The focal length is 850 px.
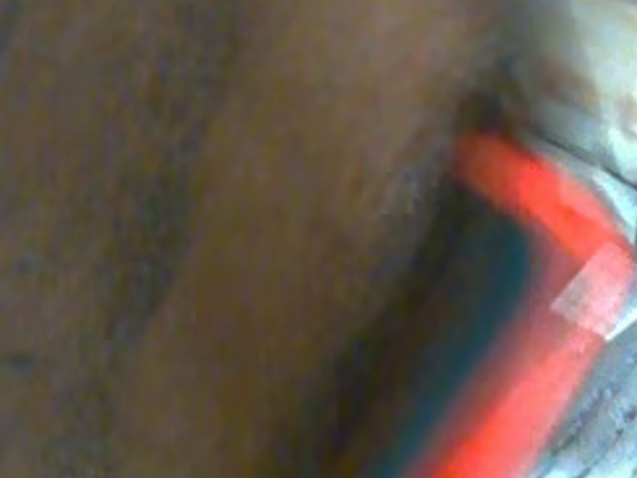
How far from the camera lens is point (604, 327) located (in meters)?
0.077

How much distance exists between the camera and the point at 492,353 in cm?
7.8

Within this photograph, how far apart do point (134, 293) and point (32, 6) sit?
0.094 ft

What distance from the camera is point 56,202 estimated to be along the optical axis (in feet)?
0.279

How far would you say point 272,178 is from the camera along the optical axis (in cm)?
8.3

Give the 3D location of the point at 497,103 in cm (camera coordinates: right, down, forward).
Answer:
(1.7, -1.3, 8.0)

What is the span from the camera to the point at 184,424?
90 mm

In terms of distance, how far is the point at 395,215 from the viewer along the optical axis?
0.273 feet

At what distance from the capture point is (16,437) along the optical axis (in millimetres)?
91

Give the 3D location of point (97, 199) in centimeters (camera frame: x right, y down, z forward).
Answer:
(-2.2, -0.4, 8.5)

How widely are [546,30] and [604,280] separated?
0.023 meters

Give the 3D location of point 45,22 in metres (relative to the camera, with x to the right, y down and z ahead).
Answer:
(-0.025, -0.020, 0.081)

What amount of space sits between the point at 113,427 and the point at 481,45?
54mm

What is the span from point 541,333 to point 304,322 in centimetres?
2.4

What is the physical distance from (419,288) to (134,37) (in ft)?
0.118

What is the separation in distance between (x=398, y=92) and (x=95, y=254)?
0.111ft

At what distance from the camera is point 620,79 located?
2.93 inches

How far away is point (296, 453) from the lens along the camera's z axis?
0.090 meters
